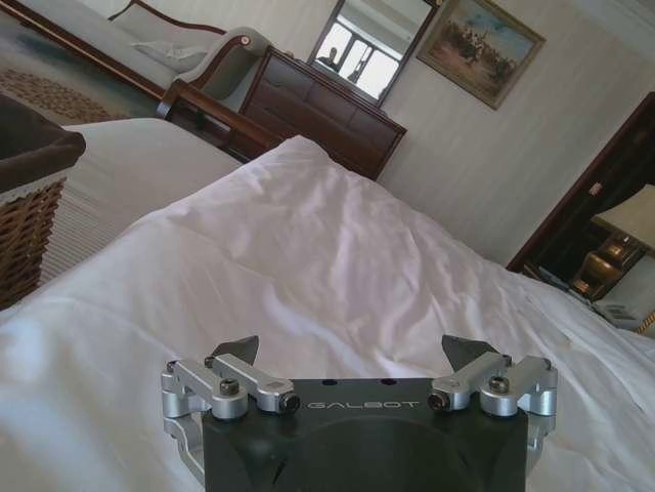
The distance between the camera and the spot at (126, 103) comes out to 2.92 meters.
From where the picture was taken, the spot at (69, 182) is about 0.79 meters away.
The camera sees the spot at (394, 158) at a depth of 3.50 meters.
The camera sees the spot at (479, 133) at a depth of 3.39 meters.
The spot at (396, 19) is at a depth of 3.10 meters.
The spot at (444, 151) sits 3.46 meters from the camera.
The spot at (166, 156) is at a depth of 1.21 meters.
